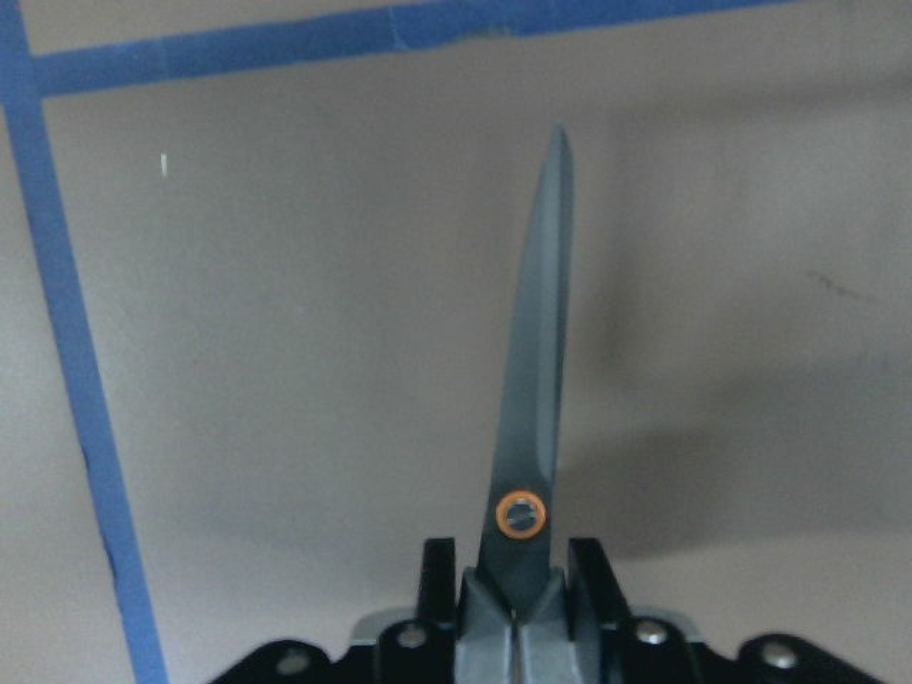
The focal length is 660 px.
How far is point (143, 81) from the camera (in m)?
0.157
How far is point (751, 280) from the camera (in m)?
0.157
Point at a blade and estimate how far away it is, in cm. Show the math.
Location: (515, 566)
Edges: (508, 606), (567, 140)
Span in pixels = √((567 - 508)² + (606 - 140)²) = 470 px
True span ≈ 10.3 cm
Depth = focal length × true span / span in pixels = 660 × 10.3 / 470 = 14.5 cm
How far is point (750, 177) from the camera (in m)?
0.152
